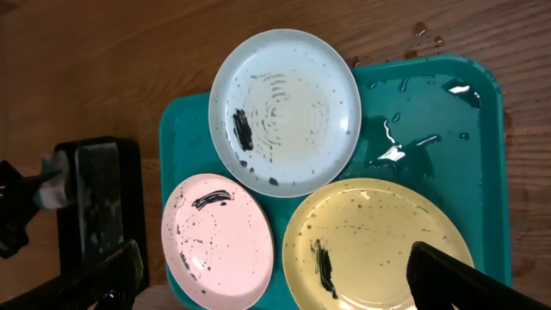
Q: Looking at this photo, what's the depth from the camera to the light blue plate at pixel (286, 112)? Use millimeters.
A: ~326 millimeters
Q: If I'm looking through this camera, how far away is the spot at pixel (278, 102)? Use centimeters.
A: ~32.9 centimeters
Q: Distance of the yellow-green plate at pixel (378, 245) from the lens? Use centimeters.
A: ~29.4 centimeters
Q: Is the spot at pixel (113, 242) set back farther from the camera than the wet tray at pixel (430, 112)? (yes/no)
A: yes
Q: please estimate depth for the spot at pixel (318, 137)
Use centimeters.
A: ~31.3 centimeters
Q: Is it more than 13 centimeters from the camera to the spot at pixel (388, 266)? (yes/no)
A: yes
